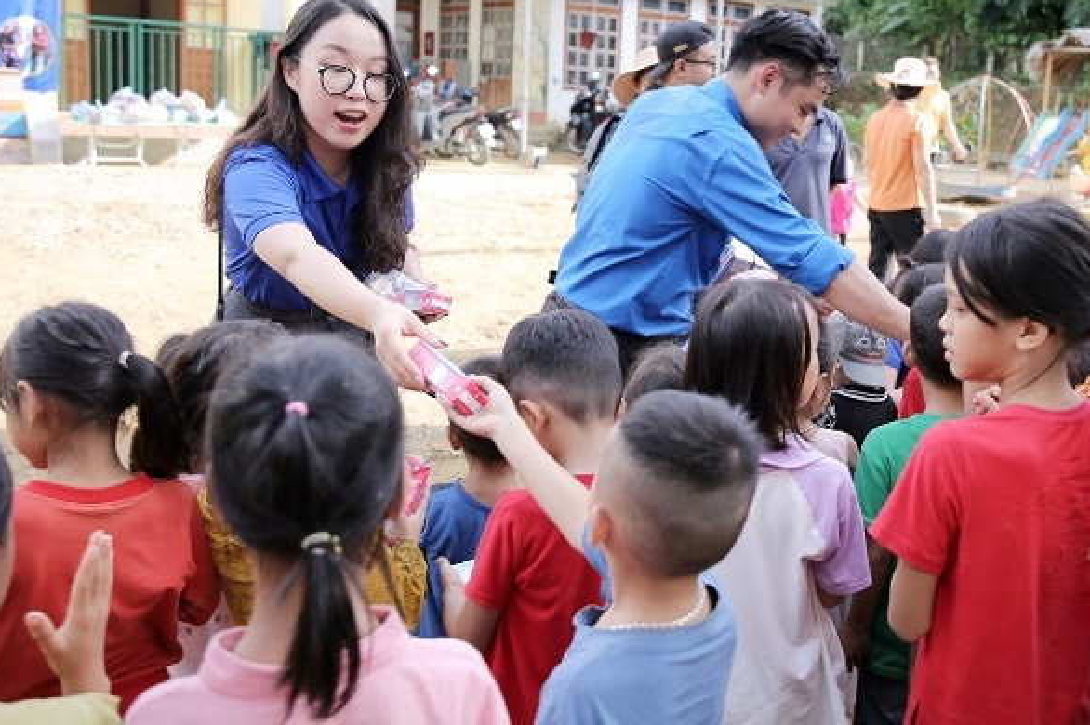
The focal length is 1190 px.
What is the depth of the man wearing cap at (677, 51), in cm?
518.0
